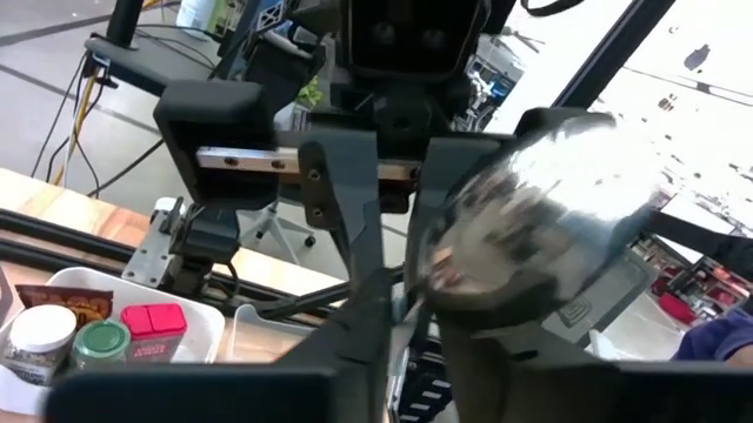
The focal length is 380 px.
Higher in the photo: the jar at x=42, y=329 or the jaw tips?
The jaw tips.
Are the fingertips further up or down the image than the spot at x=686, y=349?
Up.
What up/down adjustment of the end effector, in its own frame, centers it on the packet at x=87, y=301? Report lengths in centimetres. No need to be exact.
16 cm down.
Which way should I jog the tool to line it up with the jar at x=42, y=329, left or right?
Left.
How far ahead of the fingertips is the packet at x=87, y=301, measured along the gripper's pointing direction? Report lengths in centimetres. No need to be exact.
Approx. 24 cm.
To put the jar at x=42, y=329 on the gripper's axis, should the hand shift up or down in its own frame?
Down.
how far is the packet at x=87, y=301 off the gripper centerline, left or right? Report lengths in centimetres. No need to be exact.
32 cm to the left.
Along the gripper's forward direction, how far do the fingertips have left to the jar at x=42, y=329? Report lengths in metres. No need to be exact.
Approx. 0.20 m.
